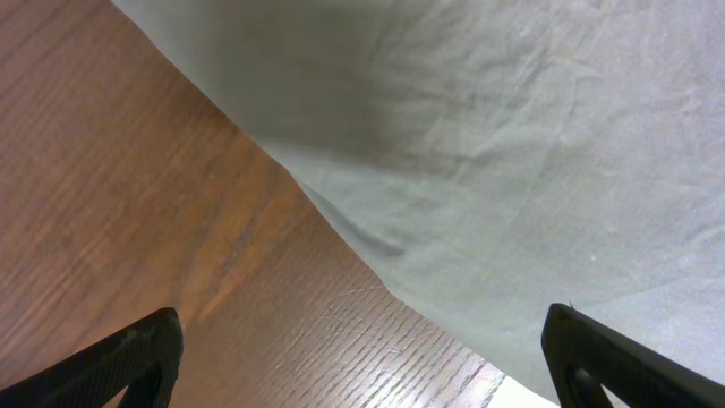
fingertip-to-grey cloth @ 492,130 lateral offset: right: 6.6 centimetres
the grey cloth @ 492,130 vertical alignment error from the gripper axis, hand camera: up: 2.7 centimetres
